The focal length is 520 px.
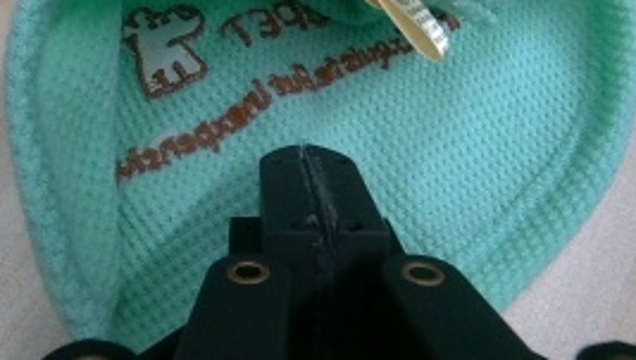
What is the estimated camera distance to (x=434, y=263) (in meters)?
0.07

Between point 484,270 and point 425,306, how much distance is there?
0.04m

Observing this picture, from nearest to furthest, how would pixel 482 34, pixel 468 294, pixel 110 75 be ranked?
pixel 468 294 < pixel 110 75 < pixel 482 34

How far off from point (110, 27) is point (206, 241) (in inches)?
1.67

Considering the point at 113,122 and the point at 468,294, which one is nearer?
the point at 468,294

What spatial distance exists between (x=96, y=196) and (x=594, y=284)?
10.9 centimetres

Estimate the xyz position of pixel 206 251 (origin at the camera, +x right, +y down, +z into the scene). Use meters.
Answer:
(-0.020, 0.013, 0.091)

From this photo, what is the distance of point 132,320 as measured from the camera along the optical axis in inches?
3.37

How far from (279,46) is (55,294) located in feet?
0.20

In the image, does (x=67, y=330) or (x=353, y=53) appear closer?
(x=67, y=330)

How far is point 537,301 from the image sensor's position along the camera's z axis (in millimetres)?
121

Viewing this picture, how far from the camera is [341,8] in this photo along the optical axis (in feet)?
0.34

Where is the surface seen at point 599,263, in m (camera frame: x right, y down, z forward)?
(0.064, 0.019, 0.127)

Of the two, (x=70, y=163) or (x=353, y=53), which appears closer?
(x=70, y=163)

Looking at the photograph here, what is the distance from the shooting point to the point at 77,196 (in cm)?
8.4

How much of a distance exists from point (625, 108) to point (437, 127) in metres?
0.06

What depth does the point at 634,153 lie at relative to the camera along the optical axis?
13.8 cm

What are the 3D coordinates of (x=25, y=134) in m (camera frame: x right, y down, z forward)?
(-0.049, -0.007, 0.080)

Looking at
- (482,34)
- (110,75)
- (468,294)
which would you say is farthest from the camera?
(482,34)

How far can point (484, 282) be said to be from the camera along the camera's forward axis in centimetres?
10.2

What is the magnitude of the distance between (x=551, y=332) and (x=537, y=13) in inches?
2.81

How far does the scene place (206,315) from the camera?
0.201ft

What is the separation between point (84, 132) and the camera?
0.281ft
